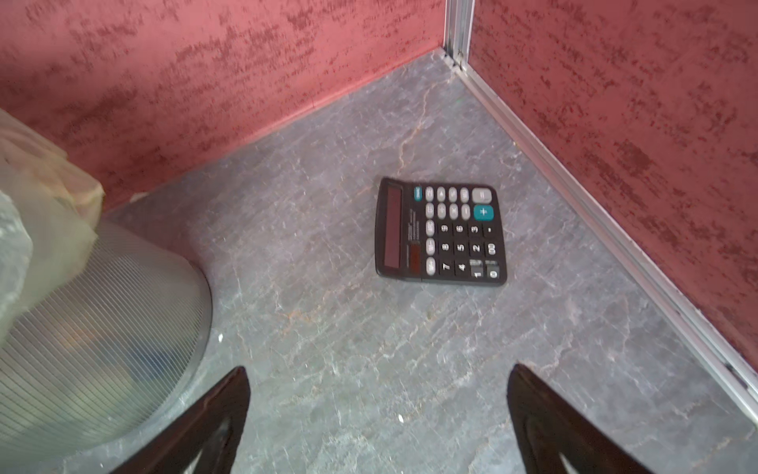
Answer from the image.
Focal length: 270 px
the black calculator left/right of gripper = right
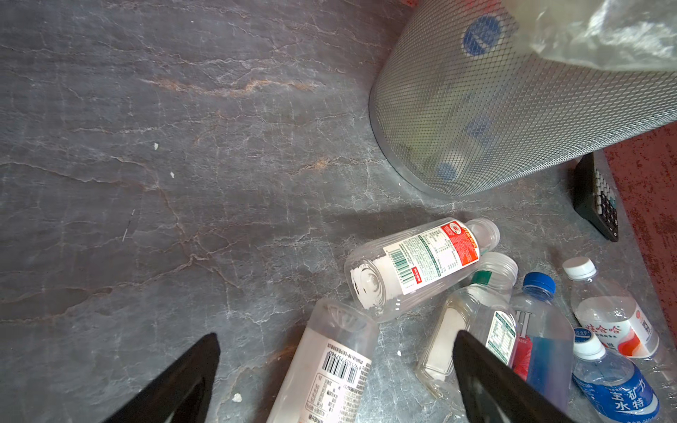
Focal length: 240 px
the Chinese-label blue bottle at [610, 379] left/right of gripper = right
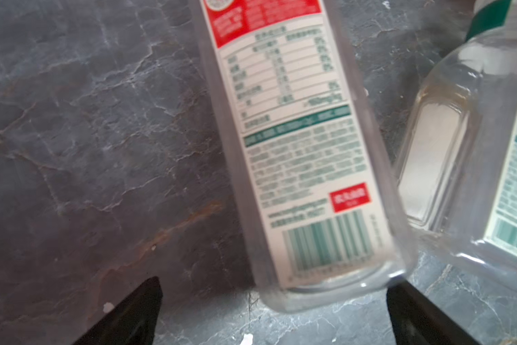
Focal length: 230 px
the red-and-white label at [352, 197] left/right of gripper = right
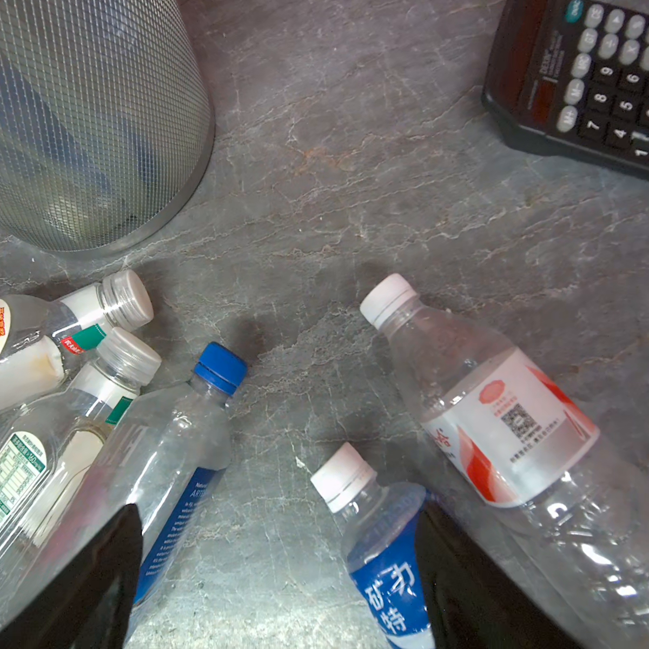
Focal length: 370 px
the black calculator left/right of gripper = right
